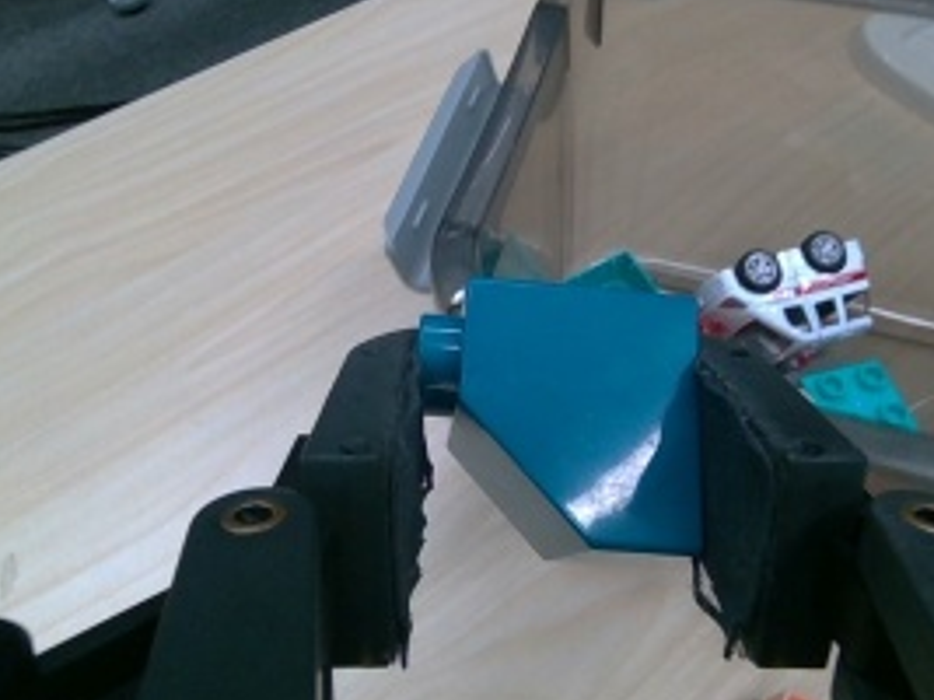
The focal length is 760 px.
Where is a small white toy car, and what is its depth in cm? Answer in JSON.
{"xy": [788, 299], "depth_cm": 27.8}
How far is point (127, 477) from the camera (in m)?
0.295
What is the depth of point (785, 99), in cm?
26.9
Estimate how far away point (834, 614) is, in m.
0.076
